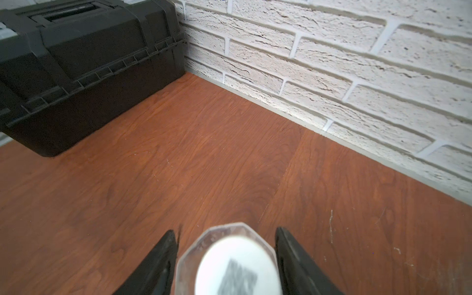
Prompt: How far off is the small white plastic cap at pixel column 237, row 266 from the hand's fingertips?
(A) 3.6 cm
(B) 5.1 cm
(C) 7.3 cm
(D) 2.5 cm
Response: (D) 2.5 cm

